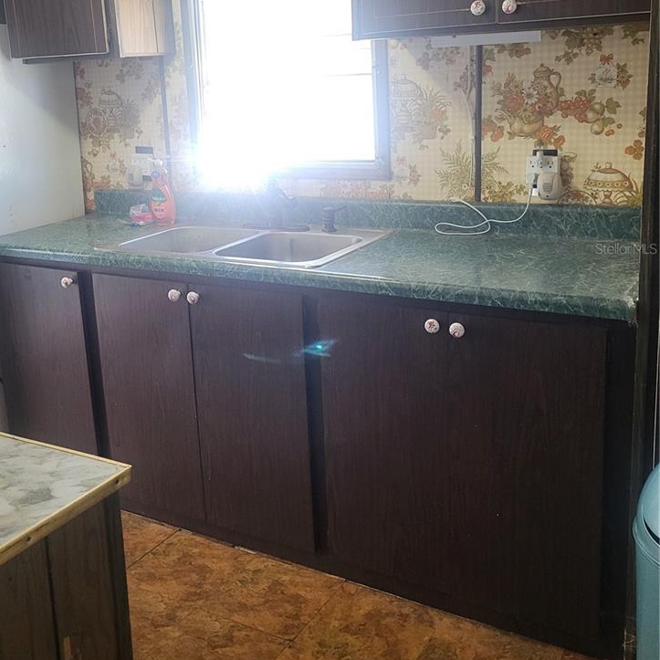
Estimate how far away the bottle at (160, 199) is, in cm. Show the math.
Opposite edges: (158, 165), (164, 225)
True span ≈ 22.7 cm
Span in the image = √((164 − 158)² + (225 − 165)²) = 60 px
Focal length ≈ 820 px
Distance from the camera = focal length × true span / span in the image = 820 × 22.7 / 60 = 310.2 cm
